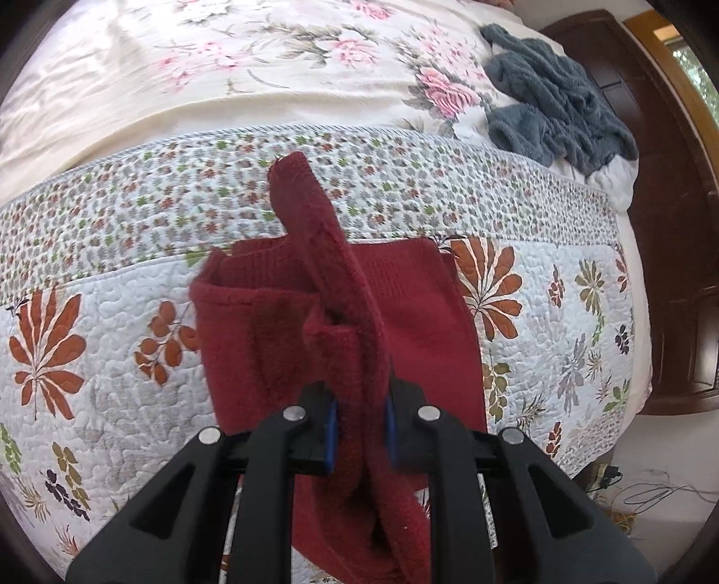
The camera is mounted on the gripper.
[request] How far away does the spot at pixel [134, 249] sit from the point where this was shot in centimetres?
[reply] 21.2 cm
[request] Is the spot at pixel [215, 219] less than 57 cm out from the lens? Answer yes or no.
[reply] Yes
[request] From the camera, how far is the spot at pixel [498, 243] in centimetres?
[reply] 37.1 cm
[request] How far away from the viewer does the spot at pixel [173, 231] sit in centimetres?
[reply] 23.1 cm
